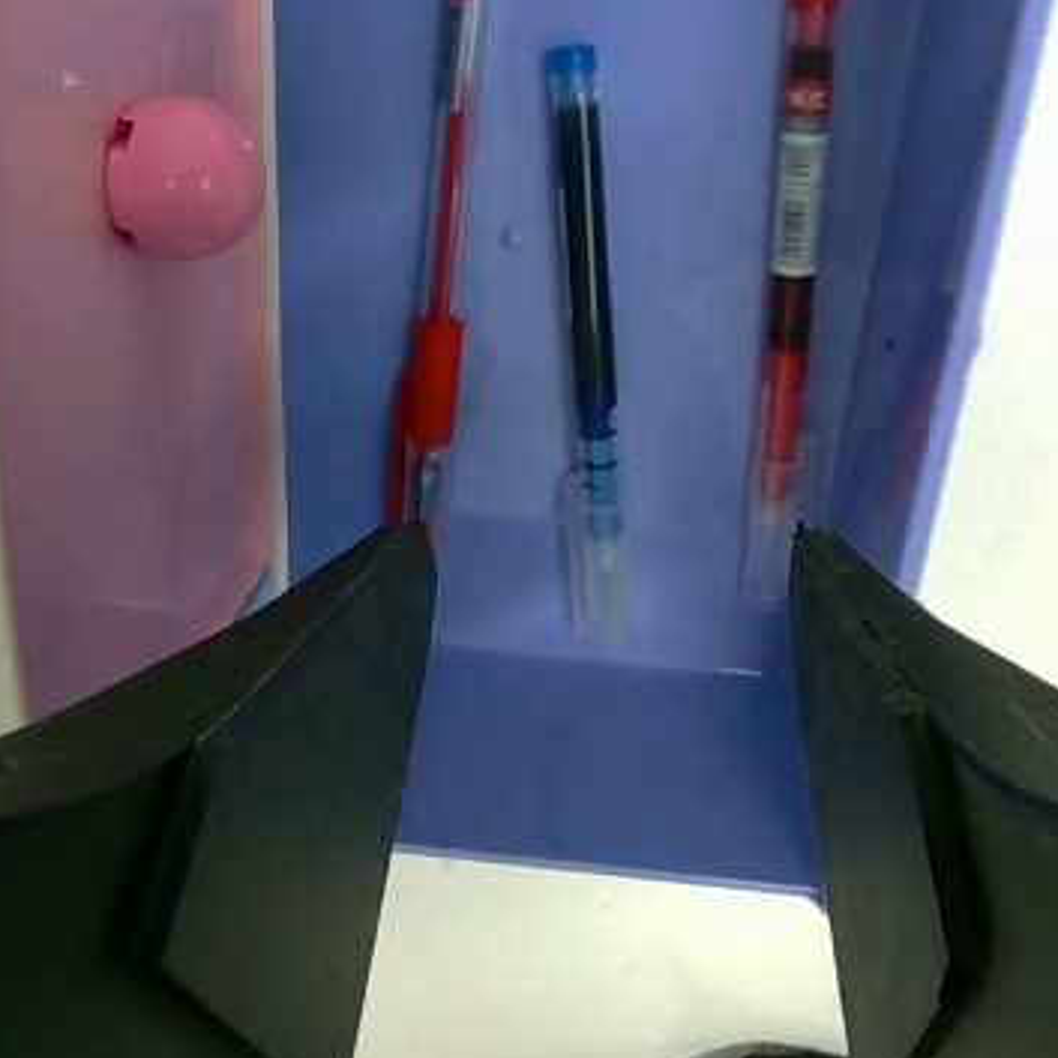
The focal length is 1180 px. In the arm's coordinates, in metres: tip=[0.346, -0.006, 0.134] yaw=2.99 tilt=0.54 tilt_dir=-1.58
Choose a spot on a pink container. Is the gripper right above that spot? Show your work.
Pink container: pixel (76, 409)
Spot straight below the gripper: (663, 310)
Offset right in the picture ≈ -0.053 m
Offset up in the picture ≈ 0.025 m (measured parallel to the ground, though from here the point appears below the landing spot)
Picture right, in the arm's axes = (cos(yaw), sin(yaw)) = (cos(2.99), sin(2.99)) = (-0.989, 0.151)
Picture up, in the arm's axes = (-sin(yaw), cos(yaw)) = (-0.151, -0.989)
Move = offset right × picture right + offset up × picture up = -0.053 × (-0.989, 0.151) + 0.025 × (-0.151, -0.989) = (0.049, -0.033) m
Target = tip + move = (0.346, -0.006) + (0.049, -0.033) = (0.395, -0.039) m
Length of the move = √(0.049² + (-0.033)²) = 0.059 m
Lined up (within 0.02 m)? 0.059 ≥ 0.02, so no
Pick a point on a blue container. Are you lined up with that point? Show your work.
Blue container: pixel (672, 720)
Spot straight below the gripper: (663, 310)
Offset right in the picture ≈ 0.003 m
Offset up in the picture ≈ -0.097 m
Picture right, in the arm's axes = (cos(yaw), sin(yaw)) = (cos(2.99), sin(2.99)) = (-0.989, 0.151)
Picture up, in the arm's axes = (-sin(yaw), cos(yaw)) = (-0.151, -0.989)
Move = offset right × picture right + offset up × picture up = 0.003 × (-0.989, 0.151) + (-0.097) × (-0.151, -0.989) = (0.012, 0.096) m
Target = tip + move = (0.346, -0.006) + (0.012, 0.096) = (0.358, 0.090) m
Length of the move = √(0.012² + 0.096²) = 0.097 m
Lined up (within 0.02 m)? 0.097 ≥ 0.02, so no
